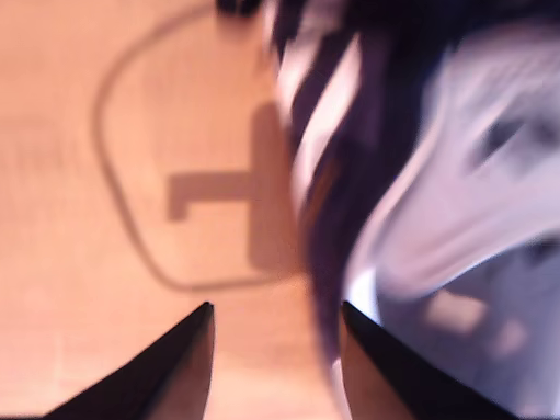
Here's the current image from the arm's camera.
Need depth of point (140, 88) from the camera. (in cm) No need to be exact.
About 19 cm from the camera.
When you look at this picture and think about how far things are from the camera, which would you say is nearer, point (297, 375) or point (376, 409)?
The closer one is point (376, 409).
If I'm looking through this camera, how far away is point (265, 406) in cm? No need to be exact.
22 cm or so.
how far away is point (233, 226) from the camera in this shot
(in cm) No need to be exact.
Point (233, 226) sits about 20 cm away.
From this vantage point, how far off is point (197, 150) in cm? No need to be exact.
I'd say 20 cm.
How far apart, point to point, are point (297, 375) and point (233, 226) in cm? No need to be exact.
~7 cm
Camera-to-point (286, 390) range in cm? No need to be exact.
22 cm from the camera.
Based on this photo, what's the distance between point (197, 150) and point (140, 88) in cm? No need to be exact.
Somewhere around 3 cm.
